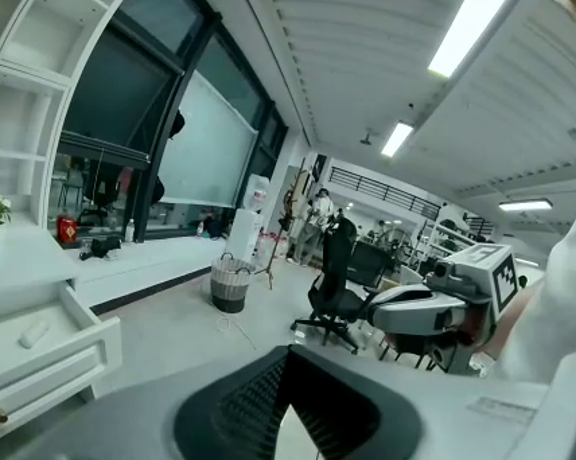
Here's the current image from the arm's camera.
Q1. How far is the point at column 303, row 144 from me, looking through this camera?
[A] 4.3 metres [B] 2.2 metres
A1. [A] 4.3 metres

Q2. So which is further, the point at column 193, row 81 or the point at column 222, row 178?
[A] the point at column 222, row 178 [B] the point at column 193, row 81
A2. [A] the point at column 222, row 178

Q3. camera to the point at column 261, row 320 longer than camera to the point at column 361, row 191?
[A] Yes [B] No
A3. [B] No

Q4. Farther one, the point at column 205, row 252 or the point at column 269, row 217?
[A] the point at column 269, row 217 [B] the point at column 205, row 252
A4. [A] the point at column 269, row 217

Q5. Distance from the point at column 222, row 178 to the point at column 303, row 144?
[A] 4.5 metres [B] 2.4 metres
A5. [B] 2.4 metres

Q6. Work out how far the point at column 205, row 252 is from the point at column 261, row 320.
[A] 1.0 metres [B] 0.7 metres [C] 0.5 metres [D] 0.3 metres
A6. [A] 1.0 metres

